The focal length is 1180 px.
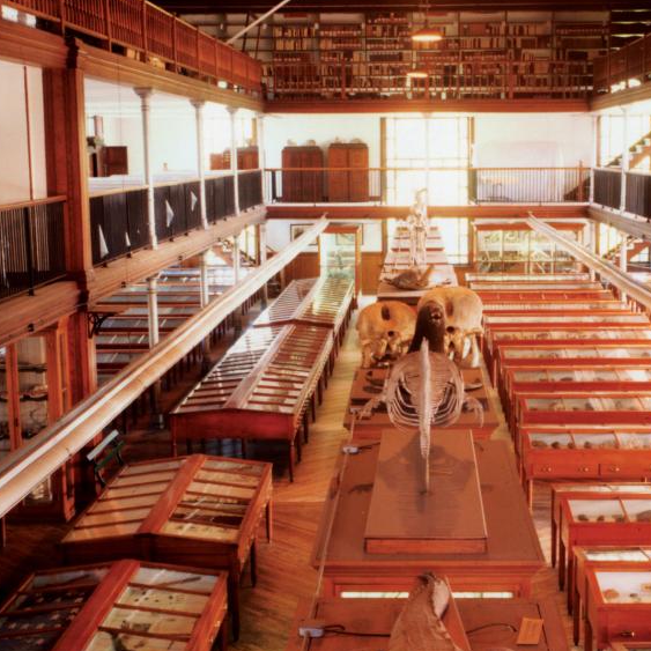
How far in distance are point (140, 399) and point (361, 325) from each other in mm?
9483

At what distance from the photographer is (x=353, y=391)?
11.7 meters

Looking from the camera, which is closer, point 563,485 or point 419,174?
point 563,485

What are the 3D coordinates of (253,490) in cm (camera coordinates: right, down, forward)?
(-74, 171, 1212)

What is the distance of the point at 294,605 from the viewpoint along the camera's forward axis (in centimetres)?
1136

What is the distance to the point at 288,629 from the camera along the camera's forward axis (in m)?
10.7

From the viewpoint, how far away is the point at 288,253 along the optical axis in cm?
1430

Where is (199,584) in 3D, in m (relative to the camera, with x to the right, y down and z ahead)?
(-1.02, 2.10, 9.52)

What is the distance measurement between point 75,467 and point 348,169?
719 inches

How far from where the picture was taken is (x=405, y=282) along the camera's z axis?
15274 millimetres

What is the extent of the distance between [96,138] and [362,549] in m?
20.4

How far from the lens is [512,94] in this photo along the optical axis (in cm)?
3138

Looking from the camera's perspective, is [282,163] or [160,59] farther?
[282,163]

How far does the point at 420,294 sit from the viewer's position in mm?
14676

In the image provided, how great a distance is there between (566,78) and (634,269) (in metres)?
5.77

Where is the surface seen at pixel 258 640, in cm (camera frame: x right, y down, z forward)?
(-61, 284, 1052)

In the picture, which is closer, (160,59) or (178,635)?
(178,635)

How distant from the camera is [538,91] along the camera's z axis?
31.3m

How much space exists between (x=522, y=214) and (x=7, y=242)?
19758 mm

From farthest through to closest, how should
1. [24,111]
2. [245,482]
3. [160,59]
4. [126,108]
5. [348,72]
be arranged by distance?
[348,72] > [126,108] > [160,59] > [24,111] > [245,482]

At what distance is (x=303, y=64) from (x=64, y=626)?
84.8ft

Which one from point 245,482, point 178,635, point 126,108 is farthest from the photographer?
point 126,108

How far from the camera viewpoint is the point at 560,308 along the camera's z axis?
75.6 ft
